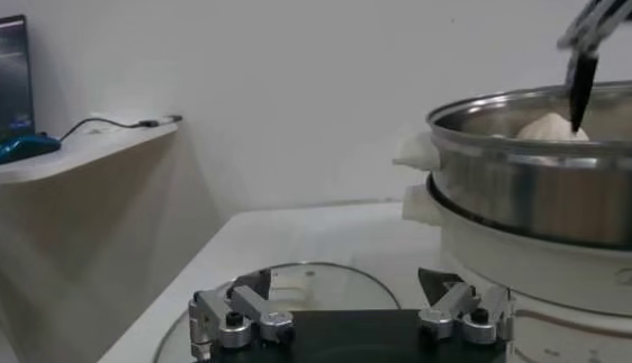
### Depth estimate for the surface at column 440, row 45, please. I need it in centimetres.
63.9

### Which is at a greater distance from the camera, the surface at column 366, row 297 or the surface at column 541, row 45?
surface at column 541, row 45

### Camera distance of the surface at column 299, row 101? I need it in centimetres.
71.7

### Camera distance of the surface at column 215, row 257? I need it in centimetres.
62.3

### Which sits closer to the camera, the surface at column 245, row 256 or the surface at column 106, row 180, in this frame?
surface at column 245, row 256

